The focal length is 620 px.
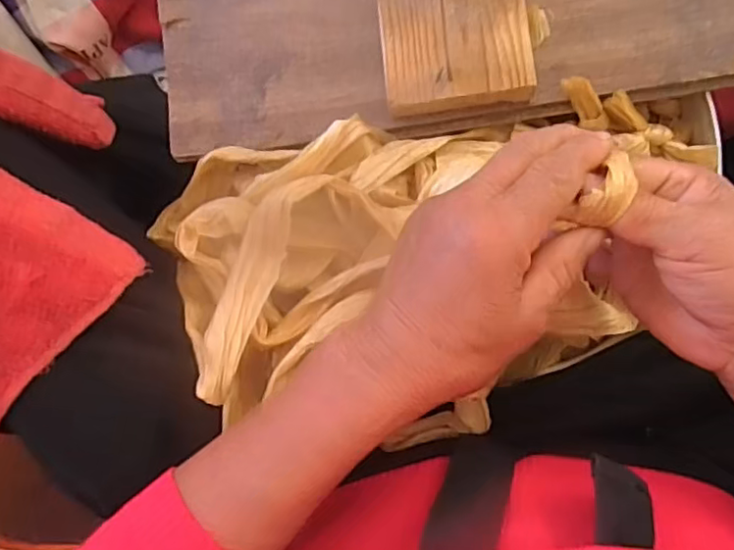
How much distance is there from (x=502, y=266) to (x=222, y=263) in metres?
0.17

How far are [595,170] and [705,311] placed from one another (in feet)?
0.24

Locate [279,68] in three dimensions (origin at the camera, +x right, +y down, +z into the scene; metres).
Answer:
(-0.056, -0.134, 0.397)

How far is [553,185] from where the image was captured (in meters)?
0.25

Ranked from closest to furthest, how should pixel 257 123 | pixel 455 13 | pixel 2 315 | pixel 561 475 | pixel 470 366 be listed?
pixel 470 366, pixel 561 475, pixel 2 315, pixel 455 13, pixel 257 123

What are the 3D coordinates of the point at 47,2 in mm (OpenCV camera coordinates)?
(-295, -255, 591)

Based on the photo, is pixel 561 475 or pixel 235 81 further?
pixel 235 81

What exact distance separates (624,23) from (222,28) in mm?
257

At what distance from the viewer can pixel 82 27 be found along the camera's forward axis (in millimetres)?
598

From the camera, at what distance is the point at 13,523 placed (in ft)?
1.59

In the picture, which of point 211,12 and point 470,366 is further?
point 211,12

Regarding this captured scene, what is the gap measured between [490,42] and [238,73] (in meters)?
0.16

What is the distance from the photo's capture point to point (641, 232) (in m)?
0.25

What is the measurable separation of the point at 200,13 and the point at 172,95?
0.188 ft

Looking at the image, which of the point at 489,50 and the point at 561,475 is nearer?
the point at 561,475

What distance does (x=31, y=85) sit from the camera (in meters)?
0.37

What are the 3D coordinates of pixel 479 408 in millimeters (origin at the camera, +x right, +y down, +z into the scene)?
(62, 72, 338)

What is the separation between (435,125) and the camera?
0.38 metres

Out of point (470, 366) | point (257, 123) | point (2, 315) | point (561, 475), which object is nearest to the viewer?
point (470, 366)

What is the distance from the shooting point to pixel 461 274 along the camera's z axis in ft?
0.80

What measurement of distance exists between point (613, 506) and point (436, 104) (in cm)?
23.2

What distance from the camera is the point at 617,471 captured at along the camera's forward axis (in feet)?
0.88

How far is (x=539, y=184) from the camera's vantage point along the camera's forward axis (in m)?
0.25
